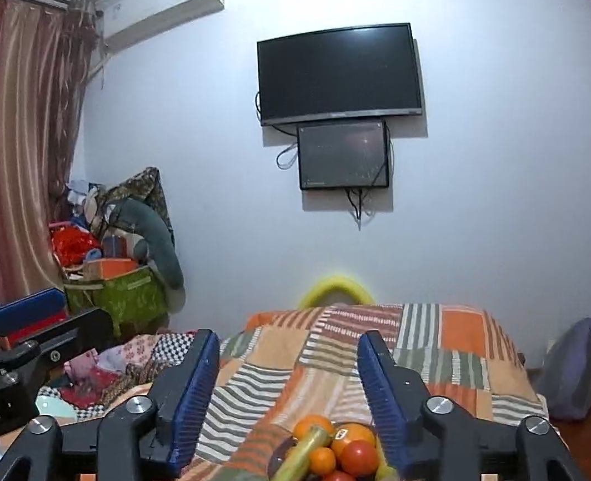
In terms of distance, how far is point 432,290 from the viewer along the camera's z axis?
146.9 cm

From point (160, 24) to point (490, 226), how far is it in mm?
2068

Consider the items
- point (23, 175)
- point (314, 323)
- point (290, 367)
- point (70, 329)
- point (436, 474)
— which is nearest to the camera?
point (436, 474)

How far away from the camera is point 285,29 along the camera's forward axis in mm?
1477

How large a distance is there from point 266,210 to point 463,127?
0.999 meters

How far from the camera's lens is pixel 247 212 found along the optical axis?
1.687 metres

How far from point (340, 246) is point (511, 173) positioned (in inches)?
34.22

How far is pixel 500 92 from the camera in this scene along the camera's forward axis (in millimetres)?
1232

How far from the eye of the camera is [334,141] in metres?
1.429

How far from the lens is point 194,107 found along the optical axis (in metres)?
1.687

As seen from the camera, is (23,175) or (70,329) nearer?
(70,329)

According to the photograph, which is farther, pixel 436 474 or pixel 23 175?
pixel 23 175

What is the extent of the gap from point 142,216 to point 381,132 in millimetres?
1264

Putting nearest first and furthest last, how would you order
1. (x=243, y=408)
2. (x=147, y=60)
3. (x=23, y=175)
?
1. (x=243, y=408)
2. (x=23, y=175)
3. (x=147, y=60)

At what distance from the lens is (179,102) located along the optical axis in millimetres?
1709

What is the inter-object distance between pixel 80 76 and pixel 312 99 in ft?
5.278

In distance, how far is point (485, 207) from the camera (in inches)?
52.81

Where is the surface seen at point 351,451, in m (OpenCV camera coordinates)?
(0.072, 0.261, 0.365)

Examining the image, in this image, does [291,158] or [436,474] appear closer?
[436,474]

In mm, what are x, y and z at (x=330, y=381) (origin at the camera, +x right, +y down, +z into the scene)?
(72, 285, 656)

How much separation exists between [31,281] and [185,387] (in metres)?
1.960

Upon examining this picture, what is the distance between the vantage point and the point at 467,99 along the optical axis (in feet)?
4.229

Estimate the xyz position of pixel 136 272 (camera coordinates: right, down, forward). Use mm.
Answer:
(-828, 162, 1650)
